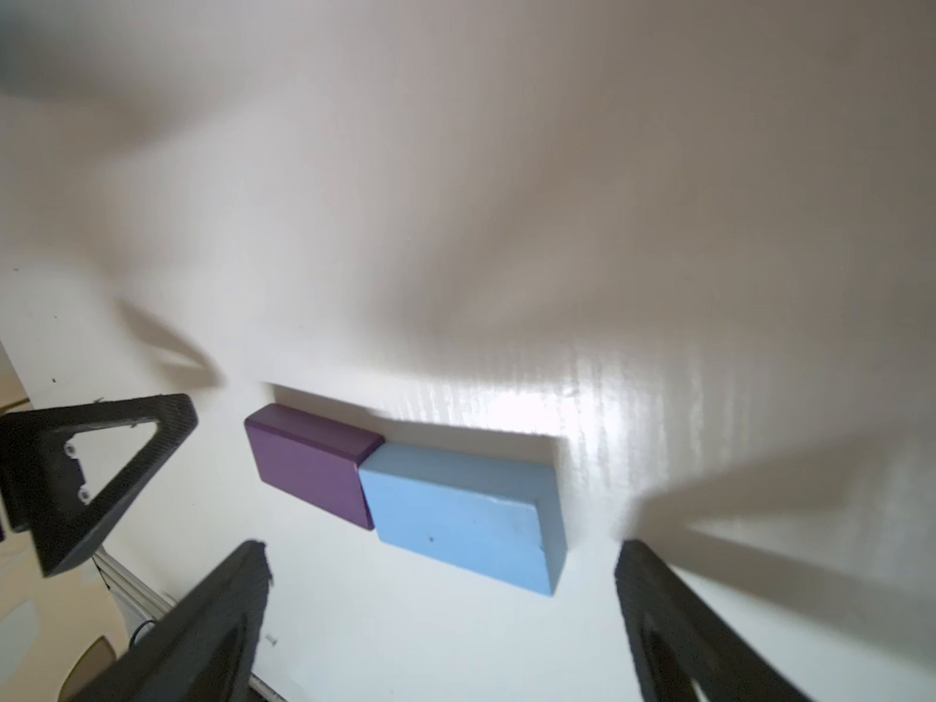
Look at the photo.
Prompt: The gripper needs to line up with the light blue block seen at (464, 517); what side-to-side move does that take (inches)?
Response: Right: 0.3 inches

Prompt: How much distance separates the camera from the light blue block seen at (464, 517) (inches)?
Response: 4.2 inches

